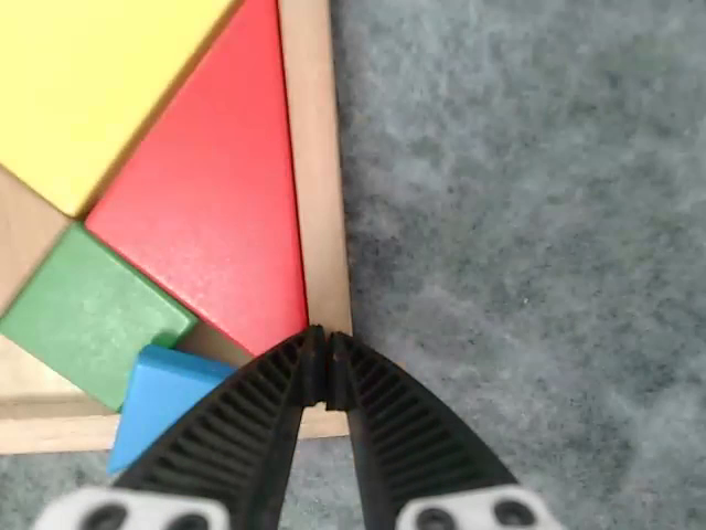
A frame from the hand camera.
<question>How far from the camera would you say pixel (x=20, y=483) is? I need it in centimetres.</question>
<answer>14.8</answer>
<question>Distance of pixel (x=20, y=483) relative to pixel (x=352, y=412)? I need it in centimetres.</question>
<answer>11.3</answer>
<question>what depth is pixel (x=352, y=412) at
I need it in centimetres.</question>
<answer>10.4</answer>
<question>From where this photo was taken, how far away is pixel (x=96, y=146)? I need it in centimetres.</question>
<answer>11.0</answer>
